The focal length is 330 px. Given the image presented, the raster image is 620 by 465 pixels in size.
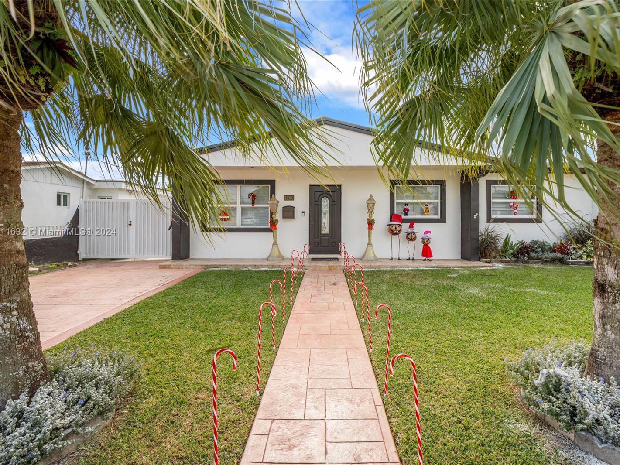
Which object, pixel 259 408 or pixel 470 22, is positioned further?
pixel 259 408

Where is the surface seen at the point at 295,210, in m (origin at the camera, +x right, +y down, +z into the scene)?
(-0.47, -0.73, 10.93)

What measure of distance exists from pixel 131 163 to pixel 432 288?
601 centimetres

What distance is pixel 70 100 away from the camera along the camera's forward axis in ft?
9.46

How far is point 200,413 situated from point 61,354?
152cm

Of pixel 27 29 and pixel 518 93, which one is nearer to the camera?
pixel 518 93

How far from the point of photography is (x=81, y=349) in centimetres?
380

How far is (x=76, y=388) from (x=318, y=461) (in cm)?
195

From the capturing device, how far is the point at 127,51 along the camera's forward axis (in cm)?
135

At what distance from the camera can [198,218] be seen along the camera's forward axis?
267 cm

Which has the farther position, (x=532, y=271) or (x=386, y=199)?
(x=386, y=199)

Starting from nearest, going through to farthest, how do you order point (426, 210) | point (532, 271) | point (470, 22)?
point (470, 22) → point (532, 271) → point (426, 210)

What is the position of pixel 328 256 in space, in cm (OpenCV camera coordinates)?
(64, 79, 1082)

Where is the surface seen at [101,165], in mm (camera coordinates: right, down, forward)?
(-1852, -599, 3024)

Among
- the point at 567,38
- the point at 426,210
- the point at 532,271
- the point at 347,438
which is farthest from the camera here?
the point at 426,210

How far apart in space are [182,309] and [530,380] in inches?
195

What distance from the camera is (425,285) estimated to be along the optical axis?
23.6 ft

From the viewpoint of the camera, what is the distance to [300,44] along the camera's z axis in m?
1.80

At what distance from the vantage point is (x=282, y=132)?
6.26 ft

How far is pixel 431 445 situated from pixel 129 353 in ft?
10.9

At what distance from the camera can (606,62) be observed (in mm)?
1012

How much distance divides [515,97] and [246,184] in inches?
406

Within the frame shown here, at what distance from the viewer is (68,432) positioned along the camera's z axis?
7.66 ft
